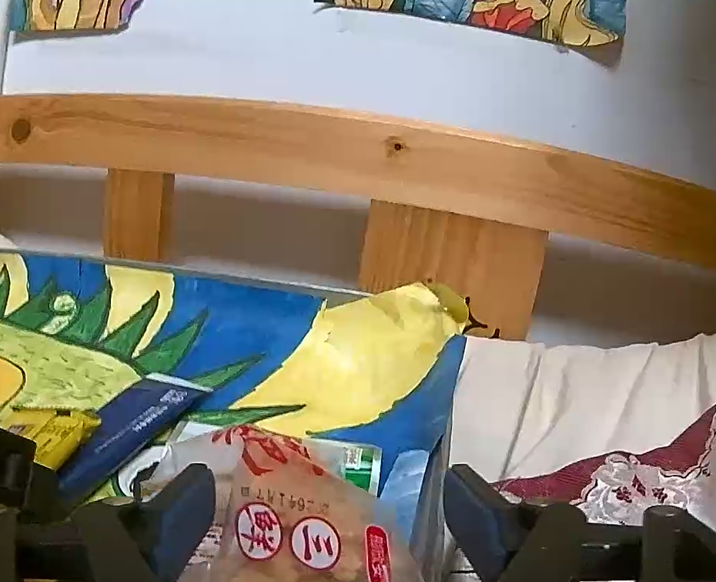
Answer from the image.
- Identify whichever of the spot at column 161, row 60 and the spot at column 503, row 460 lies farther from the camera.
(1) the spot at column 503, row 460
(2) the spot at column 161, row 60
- 2
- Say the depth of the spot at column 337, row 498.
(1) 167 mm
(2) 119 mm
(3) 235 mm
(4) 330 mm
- 1
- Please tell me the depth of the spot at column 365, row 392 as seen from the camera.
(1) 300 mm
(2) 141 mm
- 1
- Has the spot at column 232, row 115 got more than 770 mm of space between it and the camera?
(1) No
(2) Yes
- 1
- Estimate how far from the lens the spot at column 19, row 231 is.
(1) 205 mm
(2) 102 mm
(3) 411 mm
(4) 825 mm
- 3
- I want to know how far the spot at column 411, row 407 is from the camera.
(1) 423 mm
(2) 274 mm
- 2
